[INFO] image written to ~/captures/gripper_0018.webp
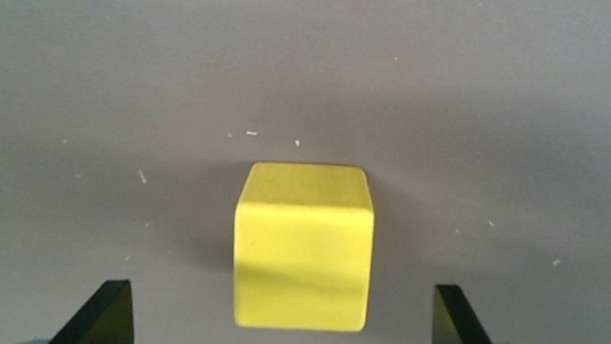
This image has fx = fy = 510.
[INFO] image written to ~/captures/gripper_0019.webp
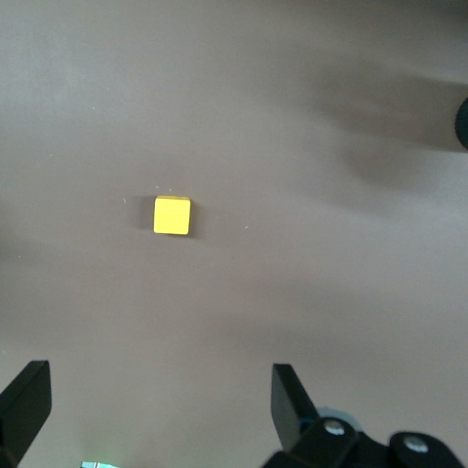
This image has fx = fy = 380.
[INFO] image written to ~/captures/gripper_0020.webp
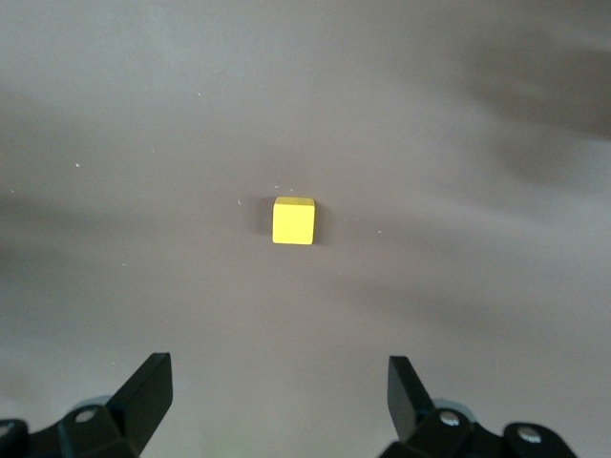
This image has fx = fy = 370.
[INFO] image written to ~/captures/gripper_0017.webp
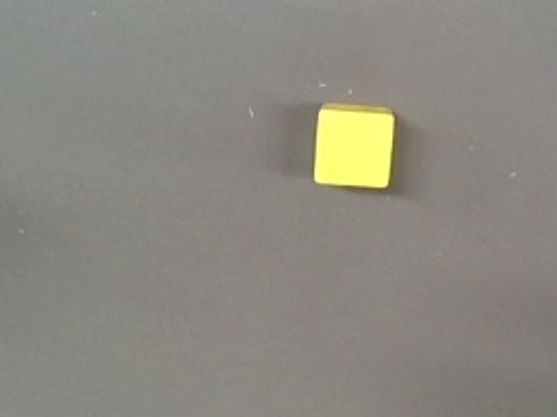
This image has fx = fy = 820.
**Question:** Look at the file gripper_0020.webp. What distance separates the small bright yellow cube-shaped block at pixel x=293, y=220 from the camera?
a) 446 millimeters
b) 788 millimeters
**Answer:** a

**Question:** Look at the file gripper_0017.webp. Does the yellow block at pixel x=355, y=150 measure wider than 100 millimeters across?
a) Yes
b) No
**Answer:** b

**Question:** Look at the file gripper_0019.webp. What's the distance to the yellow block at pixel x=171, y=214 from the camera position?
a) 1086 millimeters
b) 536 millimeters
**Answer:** b

